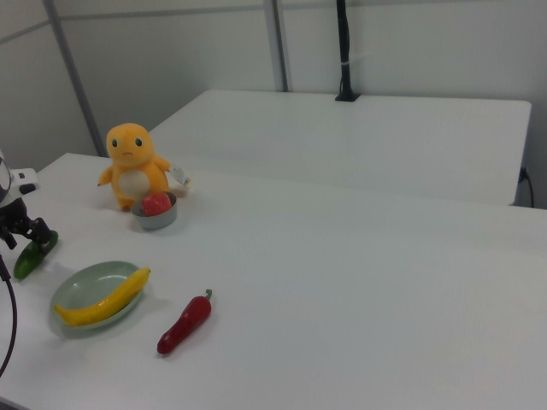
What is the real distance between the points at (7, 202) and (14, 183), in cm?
4.4
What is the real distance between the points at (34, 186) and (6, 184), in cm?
10.4
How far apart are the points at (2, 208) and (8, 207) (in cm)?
1.3
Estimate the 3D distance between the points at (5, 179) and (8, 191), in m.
0.076
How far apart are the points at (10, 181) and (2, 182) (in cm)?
9.4
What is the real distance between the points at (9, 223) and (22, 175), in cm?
11.1
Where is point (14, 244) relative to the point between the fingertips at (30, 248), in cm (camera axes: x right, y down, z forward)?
-4.1, -1.0, 0.8
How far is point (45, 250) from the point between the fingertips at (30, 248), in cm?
5.4
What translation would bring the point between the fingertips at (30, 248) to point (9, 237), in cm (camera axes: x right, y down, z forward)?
-4.4, -3.0, -1.1
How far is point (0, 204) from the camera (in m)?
1.112
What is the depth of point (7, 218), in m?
1.145
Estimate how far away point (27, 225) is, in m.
1.184
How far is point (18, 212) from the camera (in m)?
1.157
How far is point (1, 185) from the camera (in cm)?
101.6
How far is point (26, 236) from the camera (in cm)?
119.8
